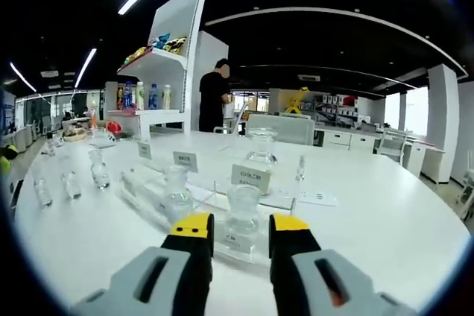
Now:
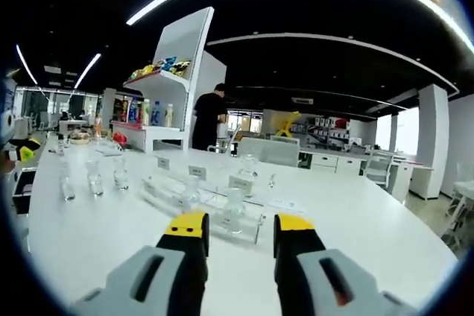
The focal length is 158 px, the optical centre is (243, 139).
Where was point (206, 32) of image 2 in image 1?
[201, 6]
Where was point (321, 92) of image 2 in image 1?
[328, 68]
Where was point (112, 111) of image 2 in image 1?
[116, 103]
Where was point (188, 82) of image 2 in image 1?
[186, 59]
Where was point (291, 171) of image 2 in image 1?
[304, 148]
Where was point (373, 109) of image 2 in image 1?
[381, 86]
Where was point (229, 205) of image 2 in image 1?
[233, 213]
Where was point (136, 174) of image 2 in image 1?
[124, 166]
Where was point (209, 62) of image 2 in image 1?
[209, 41]
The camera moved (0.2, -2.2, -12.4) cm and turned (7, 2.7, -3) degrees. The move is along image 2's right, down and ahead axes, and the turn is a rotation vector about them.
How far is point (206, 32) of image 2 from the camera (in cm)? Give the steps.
Match in image 1: (201, 6)
Lens distortion: too large to triangulate
Depth by eye ≈ 112.5 cm
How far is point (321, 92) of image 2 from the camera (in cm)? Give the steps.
Match in image 1: (328, 68)
Lens distortion: too large to triangulate
Depth by eye ≈ 446.5 cm
